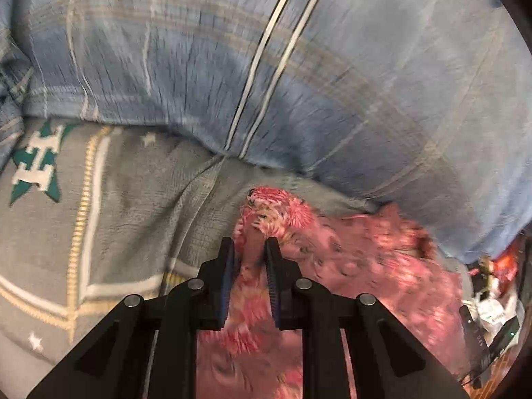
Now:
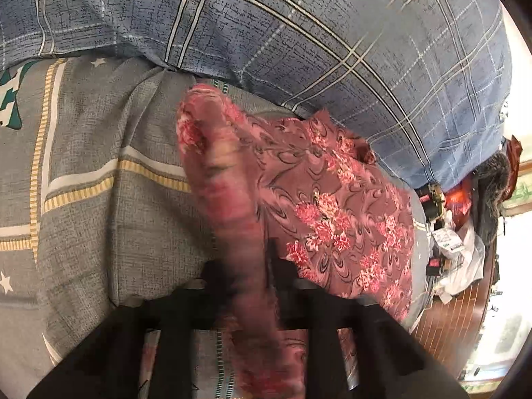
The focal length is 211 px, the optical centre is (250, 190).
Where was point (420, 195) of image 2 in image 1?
[470, 269]
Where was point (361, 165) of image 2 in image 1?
[422, 263]
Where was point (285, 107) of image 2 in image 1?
[354, 201]
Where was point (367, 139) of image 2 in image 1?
[430, 229]
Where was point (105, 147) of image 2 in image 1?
[153, 257]
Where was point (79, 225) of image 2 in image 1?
hidden
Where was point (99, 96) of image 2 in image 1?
[148, 188]
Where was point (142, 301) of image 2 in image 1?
on the gripper
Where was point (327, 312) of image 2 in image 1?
on the gripper
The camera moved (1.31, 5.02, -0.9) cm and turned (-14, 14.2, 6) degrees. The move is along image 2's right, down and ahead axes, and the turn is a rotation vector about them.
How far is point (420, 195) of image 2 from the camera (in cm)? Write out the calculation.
Match in image 1: (470, 269)
Lens distortion: too large to triangulate
Estimated depth ≈ 49.8 cm
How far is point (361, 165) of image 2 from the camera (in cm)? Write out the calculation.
Match in image 1: (422, 263)
Lens distortion: too large to triangulate
Estimated depth ≈ 24.7 cm
